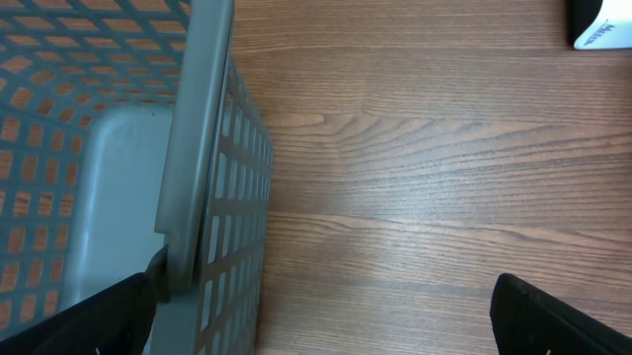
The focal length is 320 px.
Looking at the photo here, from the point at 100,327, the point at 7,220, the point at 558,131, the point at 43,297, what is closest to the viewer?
the point at 100,327

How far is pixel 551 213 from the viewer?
0.355 meters

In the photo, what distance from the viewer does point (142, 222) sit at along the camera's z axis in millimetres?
376

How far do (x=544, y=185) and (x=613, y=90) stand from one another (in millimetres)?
136

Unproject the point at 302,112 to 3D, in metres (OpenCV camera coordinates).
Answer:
(-0.019, -0.081, 0.396)

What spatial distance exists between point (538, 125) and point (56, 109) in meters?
0.527

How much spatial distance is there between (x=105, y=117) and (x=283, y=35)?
0.793 feet

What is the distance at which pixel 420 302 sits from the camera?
35.9 centimetres

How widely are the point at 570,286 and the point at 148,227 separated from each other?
1.573 feet

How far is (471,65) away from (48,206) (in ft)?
1.626

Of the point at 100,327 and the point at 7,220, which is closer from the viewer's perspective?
the point at 100,327

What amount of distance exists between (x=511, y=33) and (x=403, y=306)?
1.137ft

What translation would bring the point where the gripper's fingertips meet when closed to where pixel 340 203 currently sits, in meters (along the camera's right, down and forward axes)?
(0.027, -0.004, 0.284)

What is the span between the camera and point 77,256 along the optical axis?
0.367 m

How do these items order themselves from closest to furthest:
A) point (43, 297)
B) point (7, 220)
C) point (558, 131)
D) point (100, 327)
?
point (100, 327)
point (7, 220)
point (43, 297)
point (558, 131)

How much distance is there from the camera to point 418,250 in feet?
1.198

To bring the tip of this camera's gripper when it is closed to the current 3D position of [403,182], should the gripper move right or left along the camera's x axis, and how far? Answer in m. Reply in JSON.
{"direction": "right", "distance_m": 0.101}

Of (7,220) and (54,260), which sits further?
(54,260)

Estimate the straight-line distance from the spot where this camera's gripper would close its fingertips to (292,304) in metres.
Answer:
0.300

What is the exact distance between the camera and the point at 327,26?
40.4cm

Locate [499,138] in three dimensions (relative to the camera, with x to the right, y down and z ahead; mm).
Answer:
(210, -47, 369)

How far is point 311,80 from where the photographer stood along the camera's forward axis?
39.9 centimetres

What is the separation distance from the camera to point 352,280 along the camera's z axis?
369 mm

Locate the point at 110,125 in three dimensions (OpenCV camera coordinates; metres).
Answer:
(-0.253, -0.065, 0.388)

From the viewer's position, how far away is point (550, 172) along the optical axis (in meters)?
0.360

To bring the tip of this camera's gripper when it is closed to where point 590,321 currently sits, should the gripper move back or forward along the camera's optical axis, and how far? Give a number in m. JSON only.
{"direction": "back", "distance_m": 0.030}

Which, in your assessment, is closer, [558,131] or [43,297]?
[43,297]
